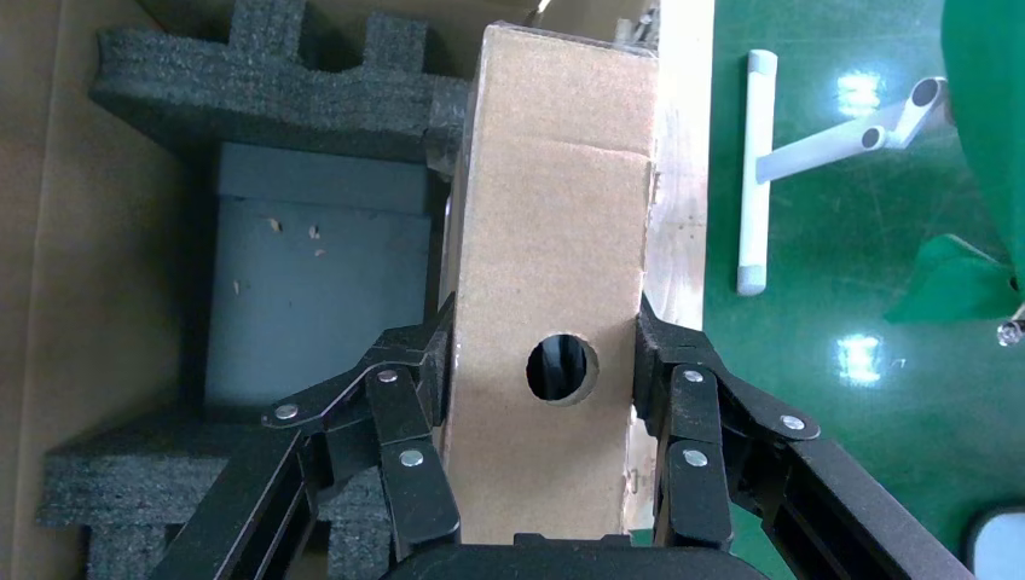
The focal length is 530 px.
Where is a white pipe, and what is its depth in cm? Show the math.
Location: (763, 61)
Opposite edges: (750, 295), (763, 49)
Span in pixels = sqrt((763 - 750)**2 + (295 - 49)**2) = 246 px
Real span ~ 56.5 cm
Distance = focal length * real span / span in pixels = 530 * 56.5 / 246 = 121.7 cm
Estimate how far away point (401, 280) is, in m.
0.427
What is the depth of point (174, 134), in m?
0.345
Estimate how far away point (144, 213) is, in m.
0.359
